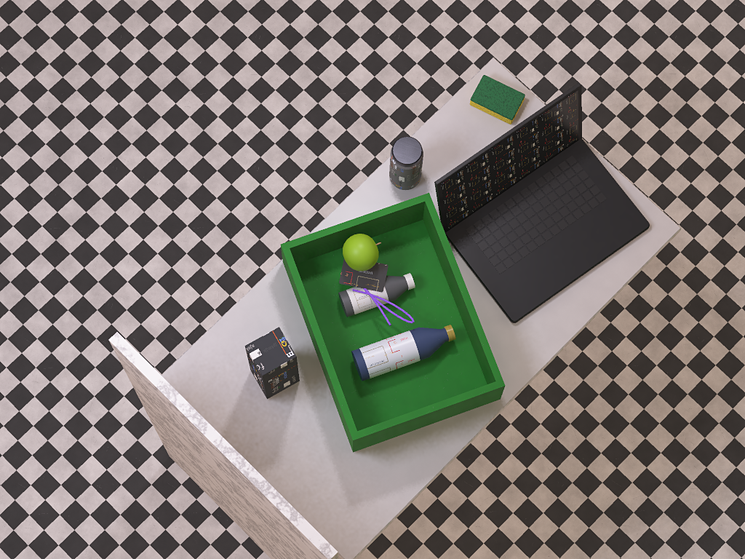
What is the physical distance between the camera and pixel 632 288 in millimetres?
4372

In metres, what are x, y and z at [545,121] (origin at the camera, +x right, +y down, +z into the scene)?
(0.327, -0.300, 3.566)

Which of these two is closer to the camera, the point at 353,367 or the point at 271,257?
the point at 353,367

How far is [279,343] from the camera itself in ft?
11.215

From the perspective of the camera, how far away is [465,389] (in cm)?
360.1

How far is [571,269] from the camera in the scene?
3.658 metres

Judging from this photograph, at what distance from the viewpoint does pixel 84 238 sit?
14.412 ft

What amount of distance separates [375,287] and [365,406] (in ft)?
0.749

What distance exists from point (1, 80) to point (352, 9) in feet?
2.814

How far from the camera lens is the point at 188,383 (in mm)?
3602

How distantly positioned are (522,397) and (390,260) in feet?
2.514

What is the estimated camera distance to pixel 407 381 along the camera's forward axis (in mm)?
3604

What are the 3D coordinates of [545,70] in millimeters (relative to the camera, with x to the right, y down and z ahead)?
(415, -502, 4518)

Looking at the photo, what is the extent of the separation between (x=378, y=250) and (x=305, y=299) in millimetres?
225

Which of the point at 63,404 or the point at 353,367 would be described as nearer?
the point at 353,367

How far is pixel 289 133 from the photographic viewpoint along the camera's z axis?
14.659ft
